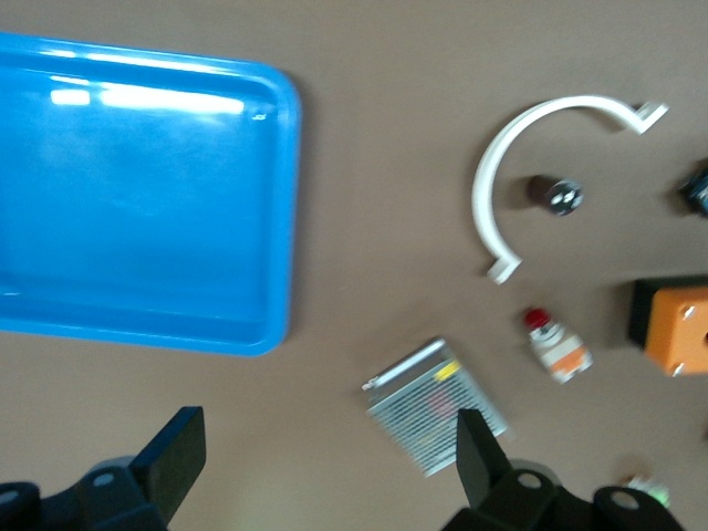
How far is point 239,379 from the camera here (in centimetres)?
46.5

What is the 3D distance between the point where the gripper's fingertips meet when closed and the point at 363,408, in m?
0.326

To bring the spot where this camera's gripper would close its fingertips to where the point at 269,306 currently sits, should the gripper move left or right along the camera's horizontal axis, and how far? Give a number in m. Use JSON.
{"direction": "left", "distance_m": 0.074}

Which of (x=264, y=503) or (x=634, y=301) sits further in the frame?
(x=264, y=503)

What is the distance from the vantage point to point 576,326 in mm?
444

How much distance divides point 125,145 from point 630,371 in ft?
1.830

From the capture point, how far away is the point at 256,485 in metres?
0.513

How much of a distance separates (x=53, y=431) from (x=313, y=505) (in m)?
0.314

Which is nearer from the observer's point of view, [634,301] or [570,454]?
[634,301]

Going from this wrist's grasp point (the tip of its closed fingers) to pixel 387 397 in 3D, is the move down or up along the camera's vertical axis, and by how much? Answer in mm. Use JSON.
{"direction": "down", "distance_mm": 65}

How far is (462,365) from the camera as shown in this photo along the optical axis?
45.9cm

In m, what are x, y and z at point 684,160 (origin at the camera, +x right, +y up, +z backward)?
(0.299, 0.100, -0.390)

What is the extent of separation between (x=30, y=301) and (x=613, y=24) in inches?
23.53

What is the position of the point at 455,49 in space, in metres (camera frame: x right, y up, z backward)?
(0.082, 0.187, -0.359)

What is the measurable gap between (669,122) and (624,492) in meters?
0.400

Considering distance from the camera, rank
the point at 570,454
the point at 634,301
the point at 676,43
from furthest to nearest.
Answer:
the point at 570,454 > the point at 634,301 > the point at 676,43

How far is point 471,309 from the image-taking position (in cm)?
43.8

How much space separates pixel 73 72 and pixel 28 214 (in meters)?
0.142

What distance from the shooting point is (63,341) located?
450 millimetres

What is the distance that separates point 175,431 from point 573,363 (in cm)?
40.4

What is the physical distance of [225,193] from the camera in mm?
397

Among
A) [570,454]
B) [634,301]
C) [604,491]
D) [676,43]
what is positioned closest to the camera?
[604,491]

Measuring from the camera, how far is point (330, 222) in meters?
0.408

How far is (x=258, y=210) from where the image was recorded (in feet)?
1.319

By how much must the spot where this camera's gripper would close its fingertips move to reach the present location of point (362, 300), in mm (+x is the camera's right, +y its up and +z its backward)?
(15, 32, -270)

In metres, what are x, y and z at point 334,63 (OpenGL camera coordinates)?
(-0.020, 0.176, -0.363)

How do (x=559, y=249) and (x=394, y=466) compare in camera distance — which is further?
(x=394, y=466)
